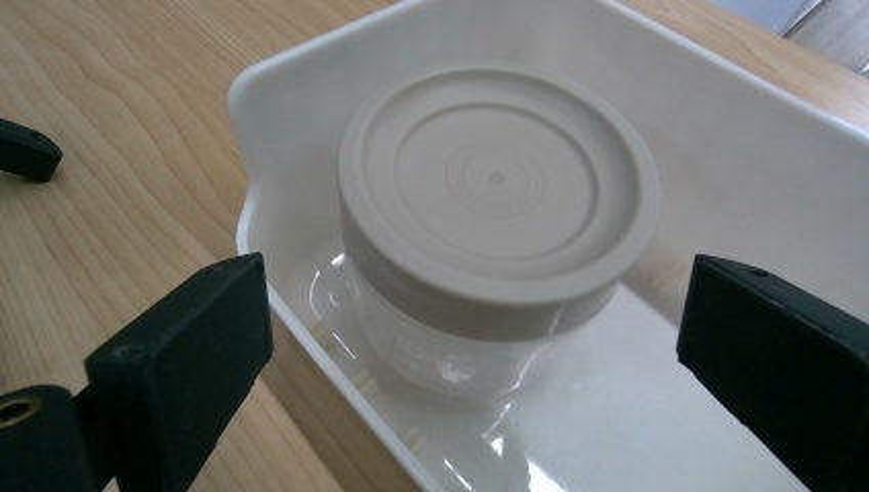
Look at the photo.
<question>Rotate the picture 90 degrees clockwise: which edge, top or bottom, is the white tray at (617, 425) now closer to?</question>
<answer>bottom</answer>
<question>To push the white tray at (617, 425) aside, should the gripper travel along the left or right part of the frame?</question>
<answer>right</answer>
